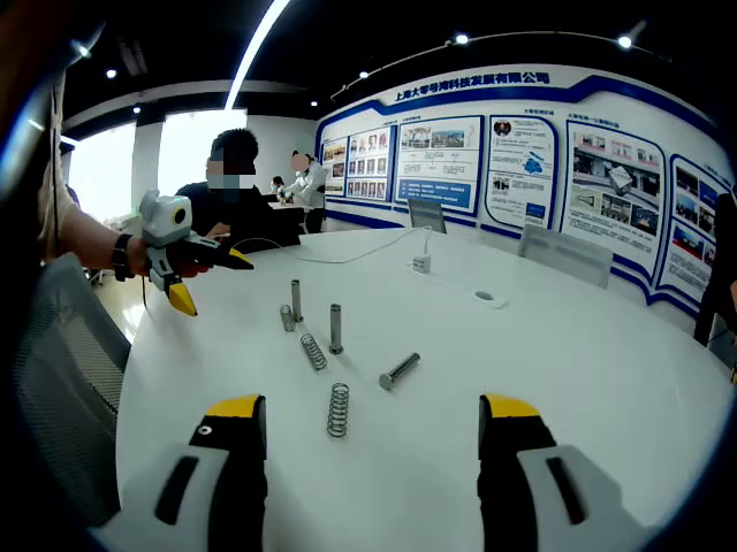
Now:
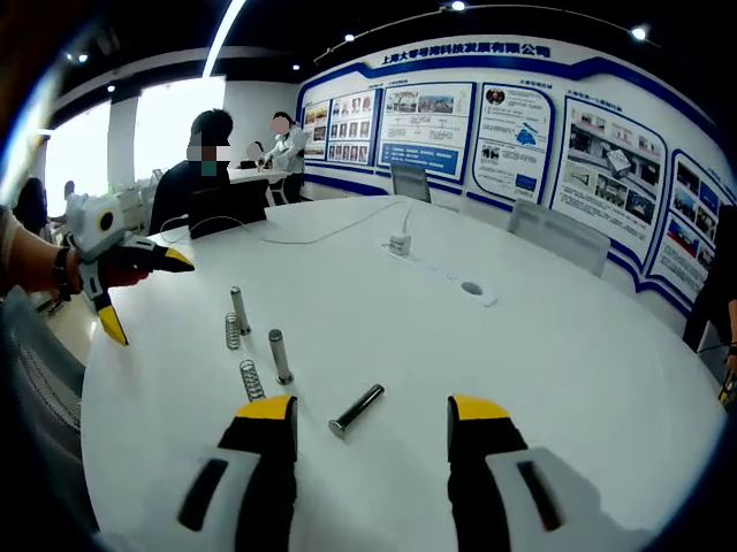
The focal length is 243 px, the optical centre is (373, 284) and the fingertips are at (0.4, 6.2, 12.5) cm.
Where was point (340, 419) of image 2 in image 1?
[390, 373]
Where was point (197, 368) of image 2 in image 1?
[256, 344]
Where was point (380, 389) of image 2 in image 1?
[417, 356]
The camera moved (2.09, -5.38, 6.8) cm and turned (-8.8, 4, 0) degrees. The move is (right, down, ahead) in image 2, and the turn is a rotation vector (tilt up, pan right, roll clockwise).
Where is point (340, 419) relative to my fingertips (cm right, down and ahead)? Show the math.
Same point in image 1: (390, 373)
Lens distortion: too large to triangulate
Estimated depth ≈ 16.7 cm
Right of the camera ≈ -2.6 cm
Down from the camera ≈ 10.5 cm
Offset = (right, down, depth) − fingertips = (-2.6, 10.5, 16.7) − (0.4, 6.2, 12.5) = (-3.0, 4.3, 4.2) cm
Between the fingers? no
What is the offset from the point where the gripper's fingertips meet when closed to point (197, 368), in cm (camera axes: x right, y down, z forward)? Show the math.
Same point in image 1: (256, 344)
Lens distortion: too large to triangulate
Estimated depth ≈ 18.9 cm
Right of the camera ≈ -17.9 cm
Down from the camera ≈ 8.6 cm
Offset = (right, down, depth) − fingertips = (-17.9, 8.6, 18.9) − (0.4, 6.2, 12.5) = (-18.3, 2.4, 6.4) cm
Between the fingers? no
